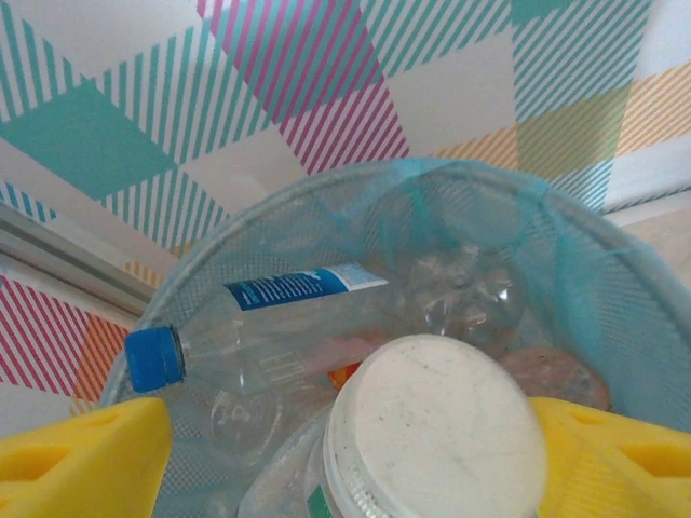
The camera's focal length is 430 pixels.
If the wrist camera were remounted upside down, on which side of the blue-capped bottle located at (x=257, y=337) would the gripper show up in its photos, left or right?
left
If I put my fingers on the right side of the blue cap located at (x=152, y=356), from the camera's view, are they between the blue cap located at (x=152, y=356) and the blue-capped bottle located at (x=257, y=337)?
yes
